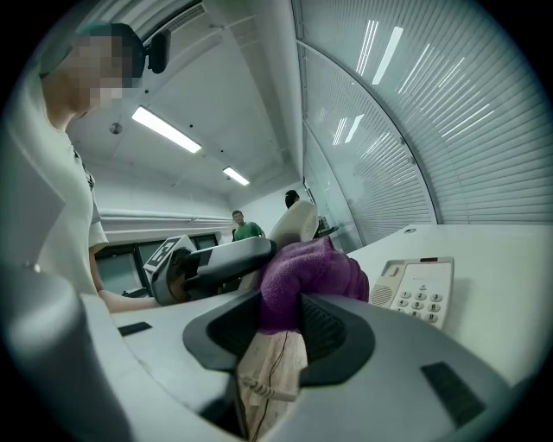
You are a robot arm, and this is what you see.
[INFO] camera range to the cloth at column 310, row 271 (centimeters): 10.0
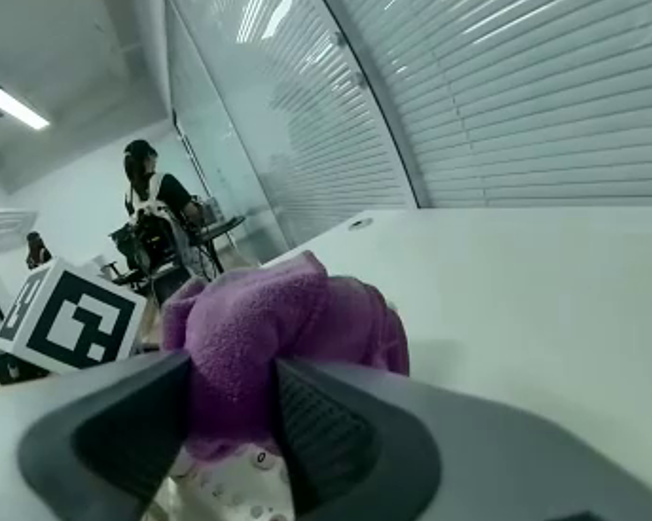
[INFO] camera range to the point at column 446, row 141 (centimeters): 55.3
